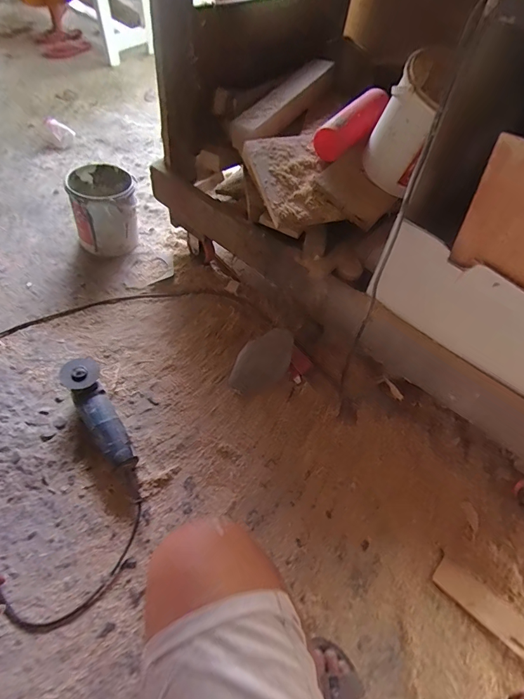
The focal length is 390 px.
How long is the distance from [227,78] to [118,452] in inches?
37.59

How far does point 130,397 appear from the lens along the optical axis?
92.5 centimetres

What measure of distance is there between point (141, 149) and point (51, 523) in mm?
1482

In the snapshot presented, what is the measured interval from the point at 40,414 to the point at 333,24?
134.1 cm

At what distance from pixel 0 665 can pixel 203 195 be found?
1.13m

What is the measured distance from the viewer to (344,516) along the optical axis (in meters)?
0.80

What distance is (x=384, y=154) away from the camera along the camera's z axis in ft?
2.50

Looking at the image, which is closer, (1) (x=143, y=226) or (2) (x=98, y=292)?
(2) (x=98, y=292)

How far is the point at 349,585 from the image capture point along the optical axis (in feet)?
2.39

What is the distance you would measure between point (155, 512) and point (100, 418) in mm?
220

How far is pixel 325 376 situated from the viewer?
961 mm

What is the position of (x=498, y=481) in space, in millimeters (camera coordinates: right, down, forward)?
(509, 284, 854)

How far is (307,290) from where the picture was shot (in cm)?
87.9

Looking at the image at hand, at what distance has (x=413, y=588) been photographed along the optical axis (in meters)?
0.73

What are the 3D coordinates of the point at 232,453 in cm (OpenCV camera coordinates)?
(-6.4, 22.4, 85.4)

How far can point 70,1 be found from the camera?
2067 millimetres

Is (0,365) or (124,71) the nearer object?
(0,365)

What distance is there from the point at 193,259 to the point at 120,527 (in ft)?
2.47

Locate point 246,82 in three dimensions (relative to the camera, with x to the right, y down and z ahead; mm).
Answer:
(-44, -736, 1084)

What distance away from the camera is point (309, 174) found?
0.82 m

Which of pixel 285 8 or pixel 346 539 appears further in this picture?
pixel 285 8

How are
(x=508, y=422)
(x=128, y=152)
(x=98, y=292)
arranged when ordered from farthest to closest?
1. (x=128, y=152)
2. (x=98, y=292)
3. (x=508, y=422)

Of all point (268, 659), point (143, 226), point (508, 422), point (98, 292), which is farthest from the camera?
point (143, 226)
